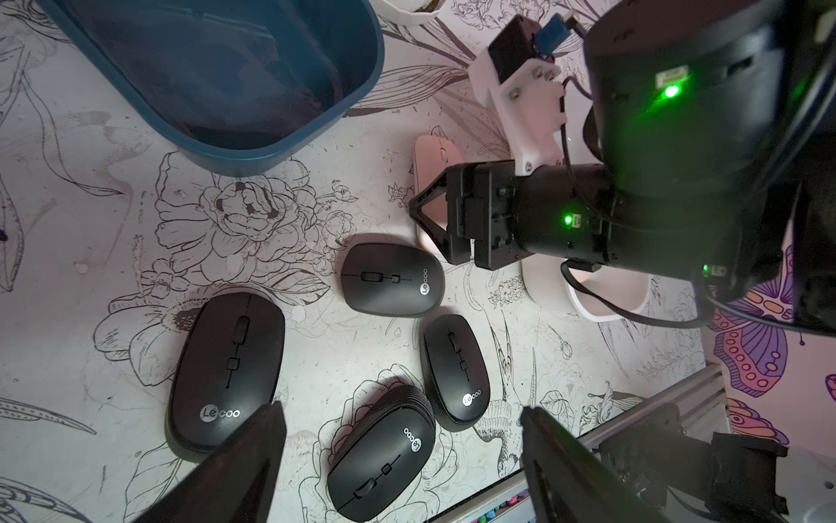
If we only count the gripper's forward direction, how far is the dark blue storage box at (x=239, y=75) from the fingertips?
20.0 cm
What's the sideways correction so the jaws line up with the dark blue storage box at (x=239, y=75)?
12.8 cm left
